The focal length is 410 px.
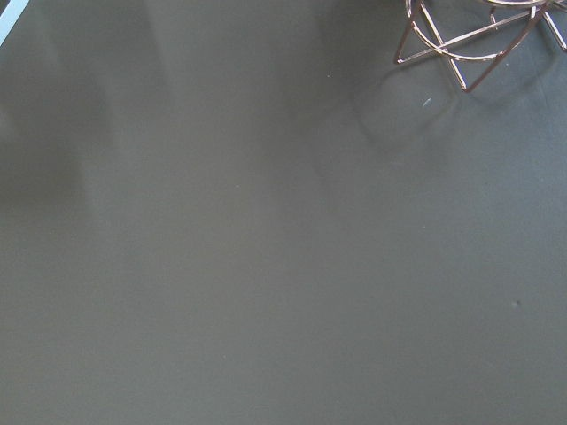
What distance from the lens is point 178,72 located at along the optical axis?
1.155 feet

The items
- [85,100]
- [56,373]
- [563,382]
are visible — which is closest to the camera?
[563,382]

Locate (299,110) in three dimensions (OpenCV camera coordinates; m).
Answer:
(0.013, -0.087, 0.341)

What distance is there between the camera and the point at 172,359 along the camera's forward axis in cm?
31.9

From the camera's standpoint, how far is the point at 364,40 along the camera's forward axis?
34.7cm

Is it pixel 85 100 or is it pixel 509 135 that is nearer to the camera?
pixel 509 135

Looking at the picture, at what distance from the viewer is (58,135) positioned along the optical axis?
1.149 feet

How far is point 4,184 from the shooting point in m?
0.347

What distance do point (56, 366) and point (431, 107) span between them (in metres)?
0.364

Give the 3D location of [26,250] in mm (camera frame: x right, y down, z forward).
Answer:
(-212, 29, 338)

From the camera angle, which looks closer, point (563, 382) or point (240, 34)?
point (563, 382)

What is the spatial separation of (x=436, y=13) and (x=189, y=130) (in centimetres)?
23.0

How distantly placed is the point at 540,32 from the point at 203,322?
0.363m

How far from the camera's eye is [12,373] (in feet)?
1.065

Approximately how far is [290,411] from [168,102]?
0.266m

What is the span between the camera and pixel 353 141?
13.19 inches

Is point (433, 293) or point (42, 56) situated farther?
point (42, 56)

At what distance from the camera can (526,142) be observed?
327 mm

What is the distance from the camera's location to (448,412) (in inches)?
11.93

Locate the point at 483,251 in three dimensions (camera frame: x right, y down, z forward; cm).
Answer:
(15.4, 2.8, 31.7)

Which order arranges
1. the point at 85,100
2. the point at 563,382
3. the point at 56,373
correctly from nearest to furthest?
the point at 563,382 → the point at 56,373 → the point at 85,100

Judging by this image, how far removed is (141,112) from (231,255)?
14.4 cm

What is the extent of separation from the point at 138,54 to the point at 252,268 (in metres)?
0.210
